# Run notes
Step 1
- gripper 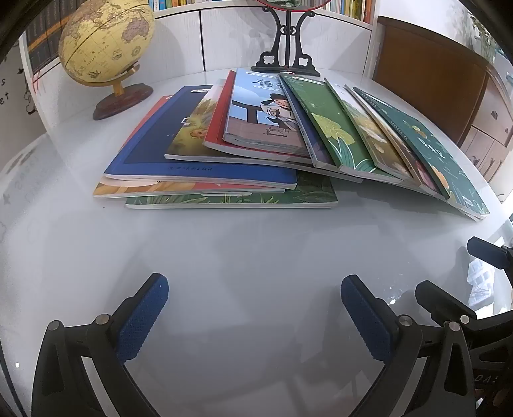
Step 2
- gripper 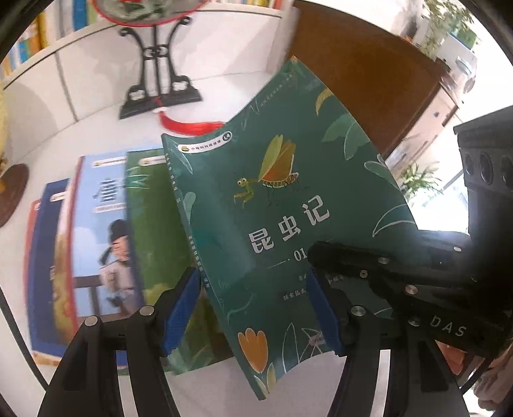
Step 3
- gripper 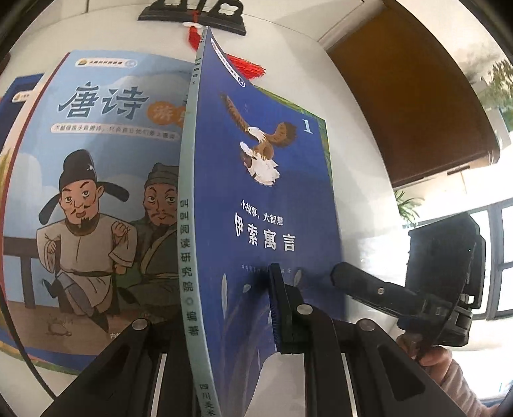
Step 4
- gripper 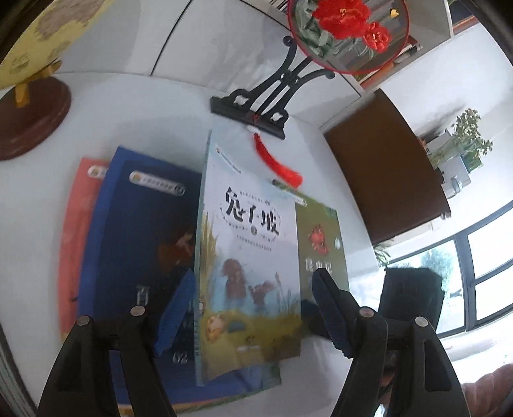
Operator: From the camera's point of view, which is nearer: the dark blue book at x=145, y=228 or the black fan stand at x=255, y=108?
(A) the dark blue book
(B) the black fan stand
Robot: A
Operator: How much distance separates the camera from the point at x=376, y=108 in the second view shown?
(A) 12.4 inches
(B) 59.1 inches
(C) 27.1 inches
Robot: A
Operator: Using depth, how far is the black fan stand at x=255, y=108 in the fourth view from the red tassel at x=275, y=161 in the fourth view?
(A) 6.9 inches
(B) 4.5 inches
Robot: B
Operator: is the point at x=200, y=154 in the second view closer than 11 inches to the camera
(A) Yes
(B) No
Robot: A
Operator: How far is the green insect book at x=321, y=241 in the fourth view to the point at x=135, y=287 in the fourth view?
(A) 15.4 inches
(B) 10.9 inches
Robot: B
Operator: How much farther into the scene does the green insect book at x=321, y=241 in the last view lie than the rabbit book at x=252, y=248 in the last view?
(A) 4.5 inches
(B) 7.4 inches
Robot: A
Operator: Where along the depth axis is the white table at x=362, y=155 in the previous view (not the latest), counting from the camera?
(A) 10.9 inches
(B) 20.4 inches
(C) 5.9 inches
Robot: A
